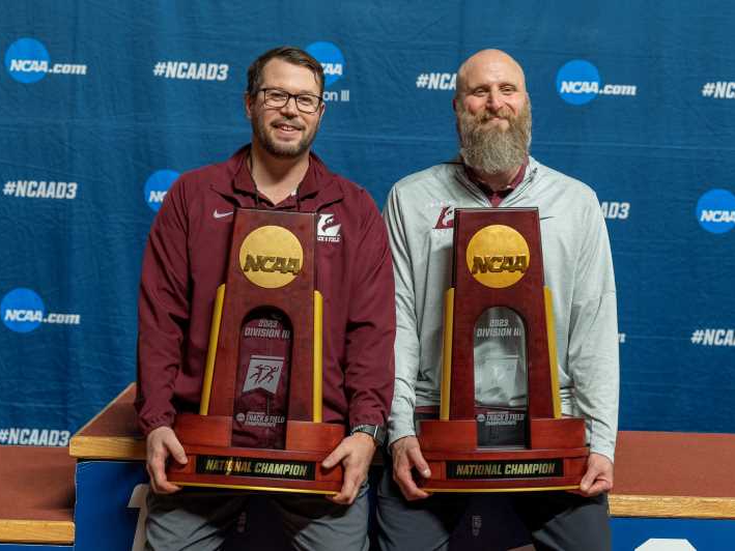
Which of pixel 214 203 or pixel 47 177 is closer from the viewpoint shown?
pixel 214 203

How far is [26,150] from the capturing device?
2774 millimetres

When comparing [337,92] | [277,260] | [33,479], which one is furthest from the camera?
[337,92]

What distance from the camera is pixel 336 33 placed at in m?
2.75

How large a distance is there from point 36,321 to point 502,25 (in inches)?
71.4

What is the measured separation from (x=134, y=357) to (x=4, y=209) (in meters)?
0.64

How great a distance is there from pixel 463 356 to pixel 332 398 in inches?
9.8

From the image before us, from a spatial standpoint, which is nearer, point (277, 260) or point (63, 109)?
point (277, 260)

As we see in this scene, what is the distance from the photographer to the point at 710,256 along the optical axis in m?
2.79

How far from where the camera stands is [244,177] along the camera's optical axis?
1569mm

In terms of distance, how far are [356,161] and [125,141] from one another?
75 centimetres

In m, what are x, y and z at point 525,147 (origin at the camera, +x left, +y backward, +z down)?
(-0.31, -1.68, -0.26)

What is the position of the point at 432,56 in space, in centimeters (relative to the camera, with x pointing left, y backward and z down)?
(-21, -275, -72)

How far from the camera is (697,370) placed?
2828 mm

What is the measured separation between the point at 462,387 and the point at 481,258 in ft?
0.78

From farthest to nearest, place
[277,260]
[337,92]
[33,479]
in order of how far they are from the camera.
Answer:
1. [337,92]
2. [33,479]
3. [277,260]

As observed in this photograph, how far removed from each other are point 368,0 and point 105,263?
1217 mm

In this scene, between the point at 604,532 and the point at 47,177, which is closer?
the point at 604,532

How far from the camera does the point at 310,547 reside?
149 cm

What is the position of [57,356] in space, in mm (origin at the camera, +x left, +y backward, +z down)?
(1033, -2831, 271)

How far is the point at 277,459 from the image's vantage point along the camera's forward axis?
1406 millimetres

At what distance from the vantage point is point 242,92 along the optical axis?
2766mm

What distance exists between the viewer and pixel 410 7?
2.74m
